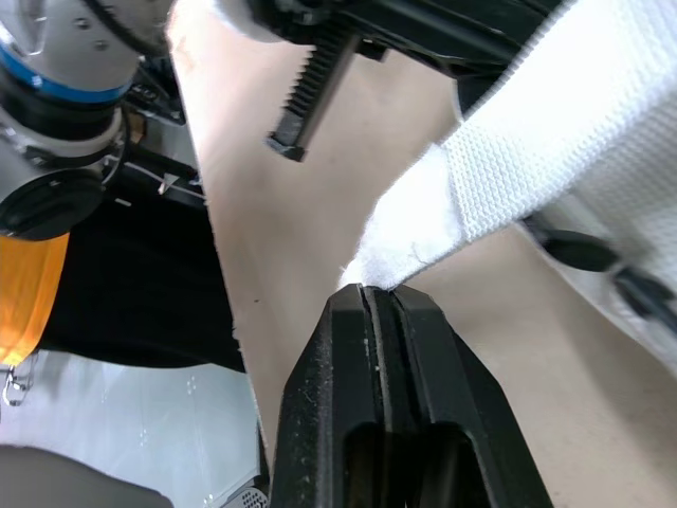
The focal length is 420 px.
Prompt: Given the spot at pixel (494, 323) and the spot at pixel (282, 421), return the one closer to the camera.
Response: spot at pixel (282, 421)

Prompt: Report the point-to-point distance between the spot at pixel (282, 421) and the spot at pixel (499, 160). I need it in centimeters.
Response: 5

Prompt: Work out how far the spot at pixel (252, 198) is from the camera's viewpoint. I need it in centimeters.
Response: 25

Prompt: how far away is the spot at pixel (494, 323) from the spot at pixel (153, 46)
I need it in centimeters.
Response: 17

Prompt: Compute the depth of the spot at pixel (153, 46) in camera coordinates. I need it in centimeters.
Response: 17

